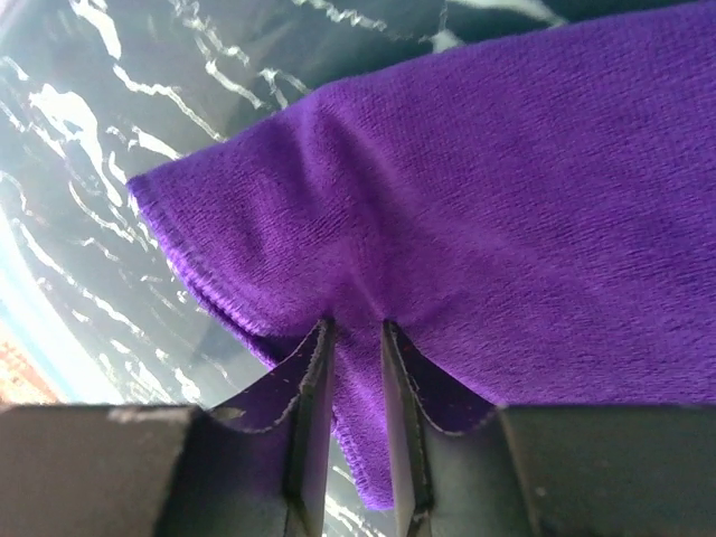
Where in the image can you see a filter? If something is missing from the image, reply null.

null

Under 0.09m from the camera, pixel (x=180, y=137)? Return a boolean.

false

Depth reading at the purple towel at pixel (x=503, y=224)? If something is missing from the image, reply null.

0.107m

